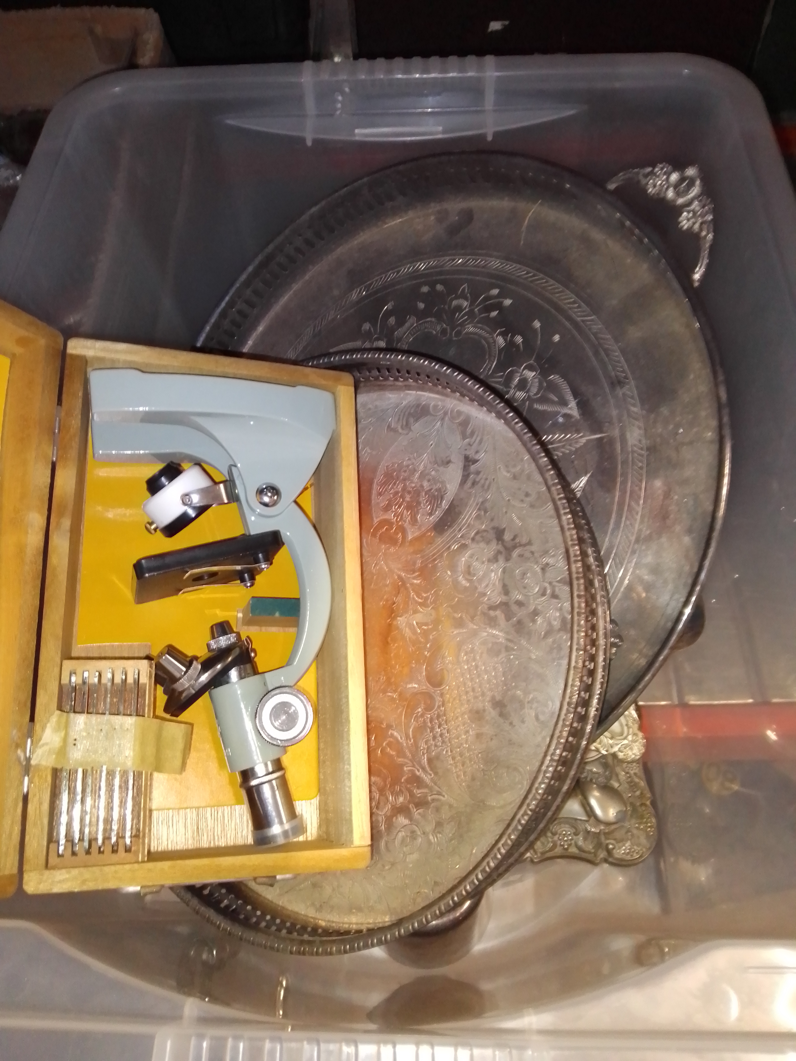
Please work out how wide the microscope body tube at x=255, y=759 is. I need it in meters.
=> 0.027 meters
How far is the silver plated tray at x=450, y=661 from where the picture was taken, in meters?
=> 0.643 meters
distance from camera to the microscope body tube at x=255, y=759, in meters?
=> 0.567 meters
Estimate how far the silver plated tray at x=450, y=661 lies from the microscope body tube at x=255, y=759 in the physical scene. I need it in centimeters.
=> 13.1 centimeters
